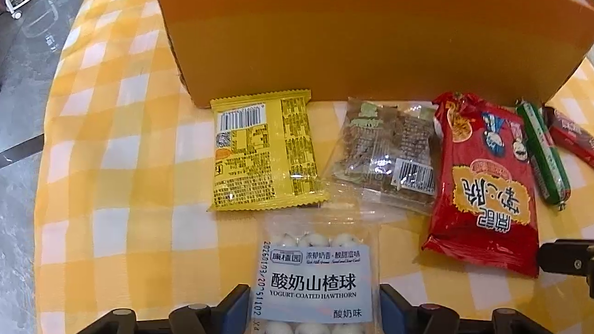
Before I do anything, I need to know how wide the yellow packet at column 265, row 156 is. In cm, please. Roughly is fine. Best guess: 6 centimetres.
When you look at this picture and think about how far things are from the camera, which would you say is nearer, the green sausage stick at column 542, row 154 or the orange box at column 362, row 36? Going with the orange box.
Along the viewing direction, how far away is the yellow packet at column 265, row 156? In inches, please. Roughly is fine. Its depth is about 8 inches.
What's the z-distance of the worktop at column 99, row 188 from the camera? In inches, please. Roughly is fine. Estimated at 8 inches.
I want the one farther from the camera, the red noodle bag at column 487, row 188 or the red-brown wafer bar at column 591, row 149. The red-brown wafer bar is further away.
